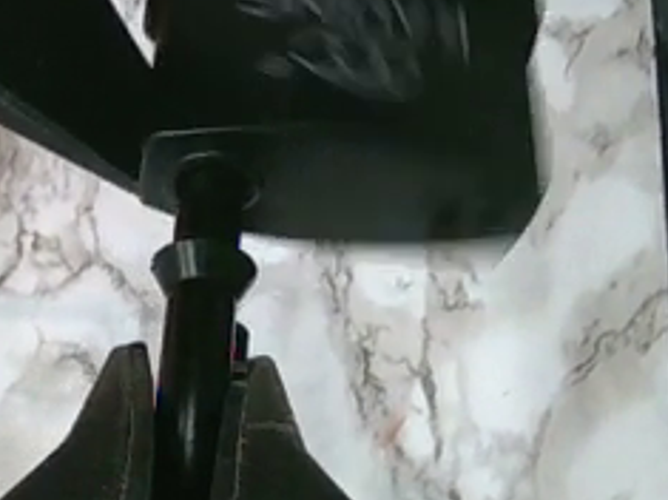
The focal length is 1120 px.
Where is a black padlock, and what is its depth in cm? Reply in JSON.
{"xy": [339, 29], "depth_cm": 14.3}
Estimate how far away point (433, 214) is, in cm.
14.9
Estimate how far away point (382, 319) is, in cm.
38.4
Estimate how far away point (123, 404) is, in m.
0.122
